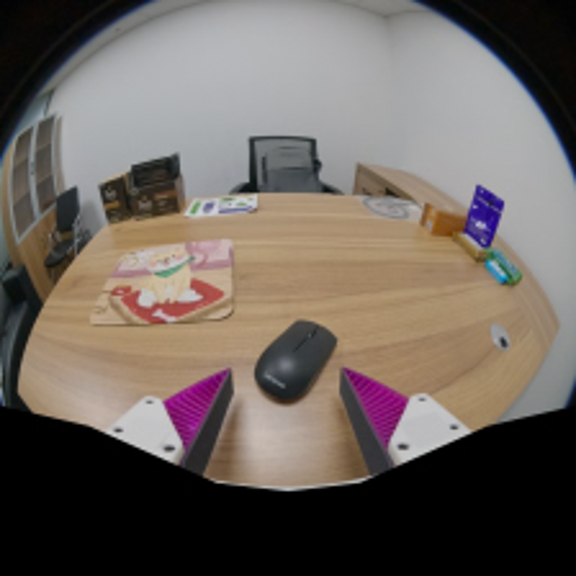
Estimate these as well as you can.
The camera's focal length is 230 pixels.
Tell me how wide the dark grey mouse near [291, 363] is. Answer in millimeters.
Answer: approx. 53 millimeters
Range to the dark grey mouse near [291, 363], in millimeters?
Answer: approx. 212 millimeters
